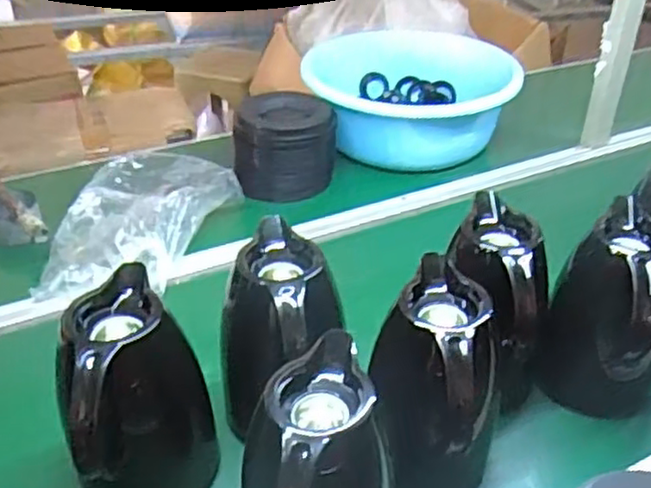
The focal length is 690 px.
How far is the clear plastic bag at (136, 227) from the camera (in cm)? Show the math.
Edge pixels: (30, 295), (234, 173)
Physical size ~ 32.0 cm
Size in pixels = sqrt((234 - 30)**2 + (295 - 173)**2) = 238 px
Depth = focal length * physical size / size in pixels = 690 * 32.0 / 238 = 92.8 cm
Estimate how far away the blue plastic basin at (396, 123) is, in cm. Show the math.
Edge pixels: (300, 76), (524, 76)
Physical size ~ 40.2 cm
Size in pixels = 524 - 300 = 224 px
Depth = focal length * physical size / size in pixels = 690 * 40.2 / 224 = 123.8 cm
